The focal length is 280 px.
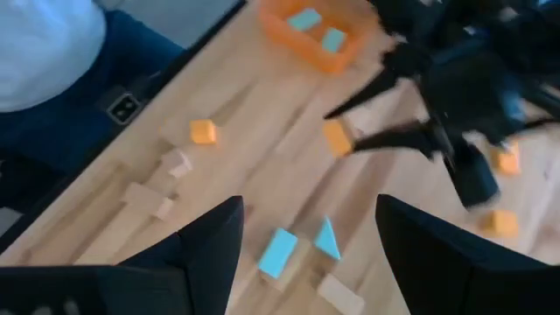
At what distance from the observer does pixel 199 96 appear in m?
0.49

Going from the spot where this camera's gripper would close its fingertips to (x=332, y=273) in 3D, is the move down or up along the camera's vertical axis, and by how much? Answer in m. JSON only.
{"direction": "down", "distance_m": 0.147}

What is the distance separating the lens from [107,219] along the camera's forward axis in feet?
1.39

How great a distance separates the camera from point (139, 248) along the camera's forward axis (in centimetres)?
41.1

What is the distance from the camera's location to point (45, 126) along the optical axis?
503mm

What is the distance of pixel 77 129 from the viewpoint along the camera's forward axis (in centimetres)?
50.5

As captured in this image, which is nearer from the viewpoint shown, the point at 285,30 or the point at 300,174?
the point at 300,174

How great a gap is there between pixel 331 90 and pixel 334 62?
1.90 inches

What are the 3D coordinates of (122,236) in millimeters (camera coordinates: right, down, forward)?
(-242, 116, 415)

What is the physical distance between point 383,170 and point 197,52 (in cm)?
39.1

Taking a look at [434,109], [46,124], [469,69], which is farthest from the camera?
[46,124]

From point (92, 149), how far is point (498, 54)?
21.12 inches

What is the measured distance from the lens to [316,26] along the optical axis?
0.54m

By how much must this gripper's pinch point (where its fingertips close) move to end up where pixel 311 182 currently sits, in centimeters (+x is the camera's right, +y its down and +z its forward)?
(3.1, 2.0, 33.8)

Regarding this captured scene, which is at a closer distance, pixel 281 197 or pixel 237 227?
pixel 237 227

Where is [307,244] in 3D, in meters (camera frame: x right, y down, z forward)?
(0.032, 0.127, 0.418)

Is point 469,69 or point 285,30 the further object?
point 285,30

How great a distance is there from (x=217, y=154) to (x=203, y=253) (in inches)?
15.85

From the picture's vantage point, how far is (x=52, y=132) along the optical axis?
0.50 metres

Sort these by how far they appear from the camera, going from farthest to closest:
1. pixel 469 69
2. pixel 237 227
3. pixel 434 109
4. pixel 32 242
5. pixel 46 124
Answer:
pixel 46 124
pixel 32 242
pixel 434 109
pixel 469 69
pixel 237 227

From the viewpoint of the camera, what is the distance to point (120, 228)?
419 millimetres

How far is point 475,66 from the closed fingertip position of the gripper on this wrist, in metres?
0.17

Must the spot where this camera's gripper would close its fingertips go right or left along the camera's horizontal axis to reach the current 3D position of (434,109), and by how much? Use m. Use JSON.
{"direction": "right", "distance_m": 0.106}

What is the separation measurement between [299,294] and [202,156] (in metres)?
0.26

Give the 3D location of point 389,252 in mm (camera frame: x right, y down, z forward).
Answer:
(34, 31, 93)

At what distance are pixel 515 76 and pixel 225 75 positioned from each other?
1.382 ft

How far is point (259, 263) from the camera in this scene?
14.94 inches
